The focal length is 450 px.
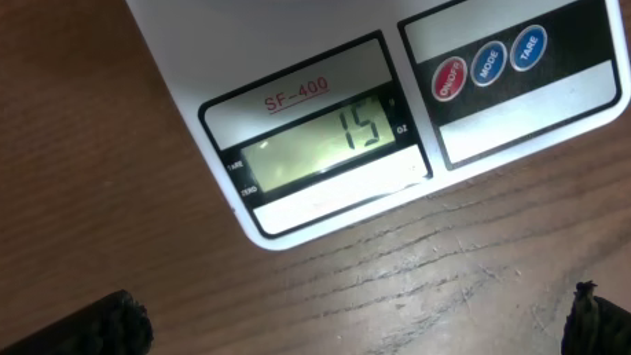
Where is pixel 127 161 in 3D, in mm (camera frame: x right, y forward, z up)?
(-74, 185, 6)

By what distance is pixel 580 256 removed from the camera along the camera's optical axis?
18.0 centimetres

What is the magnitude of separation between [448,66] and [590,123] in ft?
0.189

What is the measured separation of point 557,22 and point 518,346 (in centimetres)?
13.7

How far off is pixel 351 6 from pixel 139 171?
10.6 centimetres

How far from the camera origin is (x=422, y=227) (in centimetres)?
18.3

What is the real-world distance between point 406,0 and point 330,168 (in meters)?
0.062

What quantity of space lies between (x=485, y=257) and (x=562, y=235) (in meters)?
0.034

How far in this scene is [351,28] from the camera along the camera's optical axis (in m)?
0.144

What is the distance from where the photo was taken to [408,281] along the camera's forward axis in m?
0.189

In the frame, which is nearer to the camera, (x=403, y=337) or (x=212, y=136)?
(x=212, y=136)

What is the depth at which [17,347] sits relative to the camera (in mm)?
74

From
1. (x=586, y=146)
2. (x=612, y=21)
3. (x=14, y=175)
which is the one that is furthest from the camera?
(x=14, y=175)

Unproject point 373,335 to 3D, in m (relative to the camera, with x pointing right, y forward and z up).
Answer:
(0.026, 0.196, -0.069)

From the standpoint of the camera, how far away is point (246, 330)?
0.199m

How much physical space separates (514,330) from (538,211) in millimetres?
56

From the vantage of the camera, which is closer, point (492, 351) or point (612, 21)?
point (612, 21)

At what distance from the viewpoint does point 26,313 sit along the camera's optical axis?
20.5 cm

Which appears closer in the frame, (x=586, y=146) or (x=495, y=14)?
(x=495, y=14)

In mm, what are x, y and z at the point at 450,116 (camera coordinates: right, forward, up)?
(48, 153, 22)

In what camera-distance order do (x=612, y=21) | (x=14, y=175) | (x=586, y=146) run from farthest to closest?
(x=14, y=175)
(x=586, y=146)
(x=612, y=21)

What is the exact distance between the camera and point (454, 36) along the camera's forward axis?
0.472ft

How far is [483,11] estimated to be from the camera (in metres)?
0.141
